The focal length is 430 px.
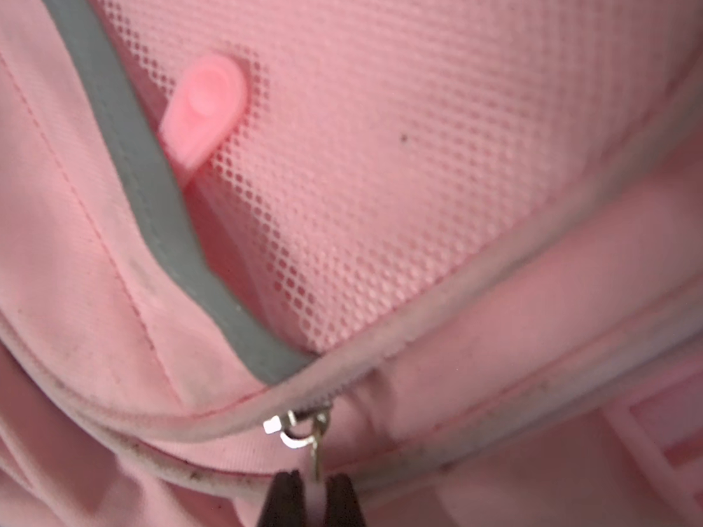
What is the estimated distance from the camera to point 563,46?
0.217 feet

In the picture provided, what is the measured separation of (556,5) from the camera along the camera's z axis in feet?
0.21

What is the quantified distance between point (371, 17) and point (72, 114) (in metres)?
0.07

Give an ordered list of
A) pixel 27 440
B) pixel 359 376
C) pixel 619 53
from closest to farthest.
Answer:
pixel 619 53
pixel 359 376
pixel 27 440

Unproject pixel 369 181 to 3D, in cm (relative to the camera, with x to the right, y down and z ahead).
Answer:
(0.3, -1.4, 7.8)

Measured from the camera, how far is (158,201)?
8.6 cm

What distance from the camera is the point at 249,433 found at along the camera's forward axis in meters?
0.10

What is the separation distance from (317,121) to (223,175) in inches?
0.87

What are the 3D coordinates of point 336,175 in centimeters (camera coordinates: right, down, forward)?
(-0.3, -1.5, 7.9)

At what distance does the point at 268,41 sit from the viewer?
0.08 m

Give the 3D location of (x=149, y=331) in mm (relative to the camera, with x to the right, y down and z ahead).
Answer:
(-50, 15, 101)

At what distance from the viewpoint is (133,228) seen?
0.09 metres

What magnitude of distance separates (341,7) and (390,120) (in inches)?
0.80

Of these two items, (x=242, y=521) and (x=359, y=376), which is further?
(x=242, y=521)

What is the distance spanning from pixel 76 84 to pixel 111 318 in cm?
5.2

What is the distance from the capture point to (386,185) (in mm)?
77

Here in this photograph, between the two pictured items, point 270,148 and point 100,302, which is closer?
point 270,148

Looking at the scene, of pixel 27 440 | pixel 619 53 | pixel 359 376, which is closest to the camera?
pixel 619 53

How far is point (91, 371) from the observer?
0.11m

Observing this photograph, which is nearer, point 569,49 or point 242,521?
point 569,49

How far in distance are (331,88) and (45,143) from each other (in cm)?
7.6

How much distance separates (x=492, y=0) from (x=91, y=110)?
0.08m

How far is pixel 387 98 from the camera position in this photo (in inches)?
2.90
